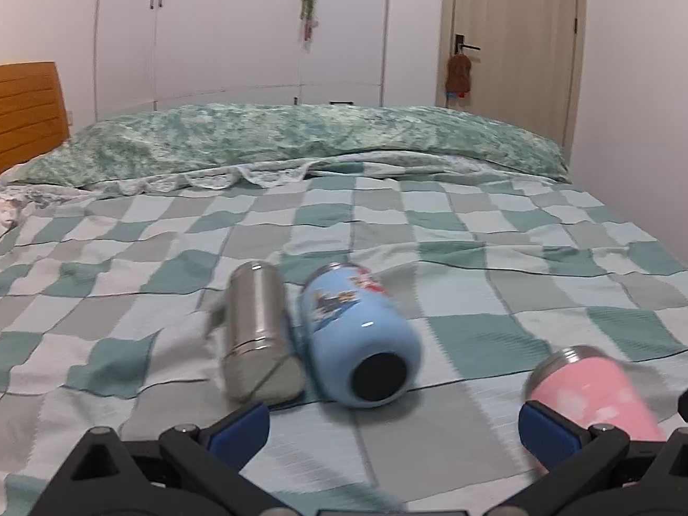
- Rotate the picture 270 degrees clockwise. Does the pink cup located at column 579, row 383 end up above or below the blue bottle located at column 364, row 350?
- Above
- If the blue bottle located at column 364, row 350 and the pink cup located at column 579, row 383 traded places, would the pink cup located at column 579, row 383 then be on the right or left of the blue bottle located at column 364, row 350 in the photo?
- Left
